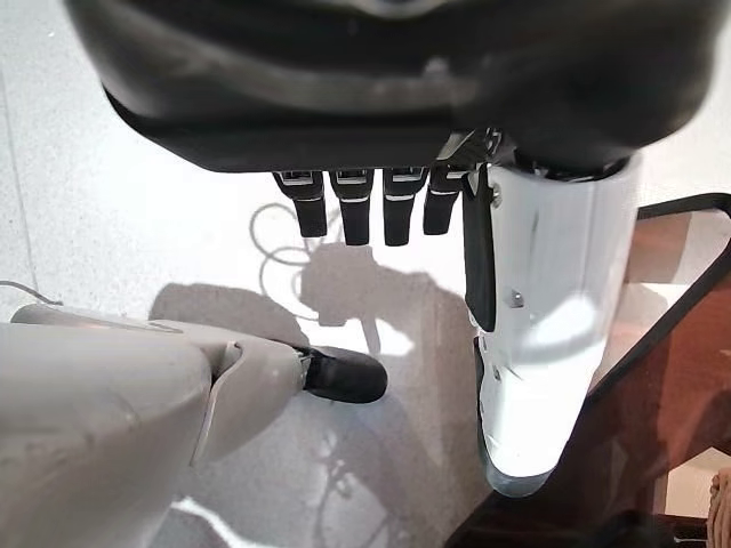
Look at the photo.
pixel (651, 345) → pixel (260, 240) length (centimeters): 43
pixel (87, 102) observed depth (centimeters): 49
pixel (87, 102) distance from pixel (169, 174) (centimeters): 14
